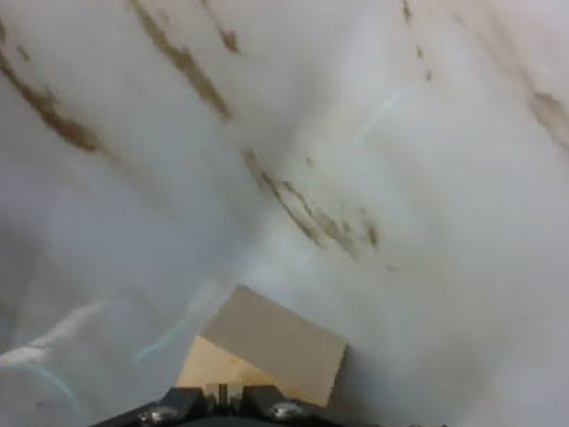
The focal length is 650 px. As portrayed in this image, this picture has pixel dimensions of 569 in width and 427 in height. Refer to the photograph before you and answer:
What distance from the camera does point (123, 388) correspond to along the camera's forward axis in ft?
1.177

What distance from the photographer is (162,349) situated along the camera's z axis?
0.344 meters

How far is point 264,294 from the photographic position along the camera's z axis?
0.311 metres

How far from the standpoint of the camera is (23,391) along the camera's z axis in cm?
37.9

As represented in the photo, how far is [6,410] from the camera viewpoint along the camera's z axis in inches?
15.20

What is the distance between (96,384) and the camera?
1.190 feet

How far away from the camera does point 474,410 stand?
12.10 inches

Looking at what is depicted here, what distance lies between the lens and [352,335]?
0.313 metres

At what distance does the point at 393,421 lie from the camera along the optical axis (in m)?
0.319
